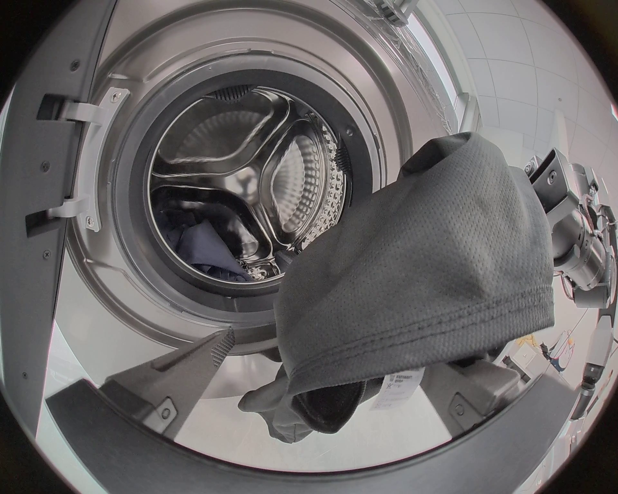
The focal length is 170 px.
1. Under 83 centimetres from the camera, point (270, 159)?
Yes.
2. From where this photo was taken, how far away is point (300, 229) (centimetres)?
53.7 centimetres.
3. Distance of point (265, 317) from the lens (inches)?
9.0 inches.
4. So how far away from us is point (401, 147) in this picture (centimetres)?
20.9 centimetres.
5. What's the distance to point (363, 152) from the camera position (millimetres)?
192 millimetres.
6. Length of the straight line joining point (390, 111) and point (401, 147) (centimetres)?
5.7 centimetres.
